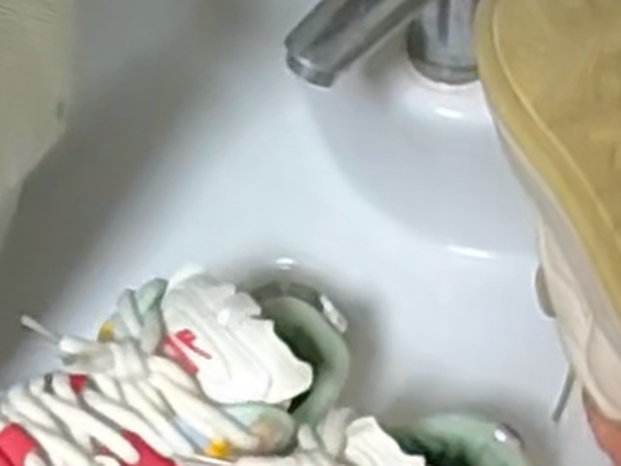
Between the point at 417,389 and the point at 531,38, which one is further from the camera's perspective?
the point at 417,389

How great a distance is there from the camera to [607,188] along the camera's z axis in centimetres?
39.4

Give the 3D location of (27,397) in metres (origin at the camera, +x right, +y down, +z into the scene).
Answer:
(-0.110, 0.064, 0.473)

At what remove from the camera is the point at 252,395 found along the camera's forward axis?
0.473 metres

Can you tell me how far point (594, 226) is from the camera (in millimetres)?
386

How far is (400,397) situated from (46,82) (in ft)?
0.928

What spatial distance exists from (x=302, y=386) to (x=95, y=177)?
29.1cm

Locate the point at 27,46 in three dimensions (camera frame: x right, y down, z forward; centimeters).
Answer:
(-9.9, -6.6, 42.2)

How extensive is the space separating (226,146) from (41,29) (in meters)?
0.302

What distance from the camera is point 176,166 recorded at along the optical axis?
72.2cm

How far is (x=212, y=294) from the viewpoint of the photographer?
502mm

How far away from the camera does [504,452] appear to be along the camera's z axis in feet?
1.671

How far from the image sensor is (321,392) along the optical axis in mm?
529

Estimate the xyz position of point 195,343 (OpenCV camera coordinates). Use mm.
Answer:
(-47, 45, 488)

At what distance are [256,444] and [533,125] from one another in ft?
0.542

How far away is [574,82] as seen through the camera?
430mm

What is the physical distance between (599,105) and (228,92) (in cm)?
34.1

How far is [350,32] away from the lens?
0.487 metres

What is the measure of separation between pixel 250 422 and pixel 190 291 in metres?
0.071
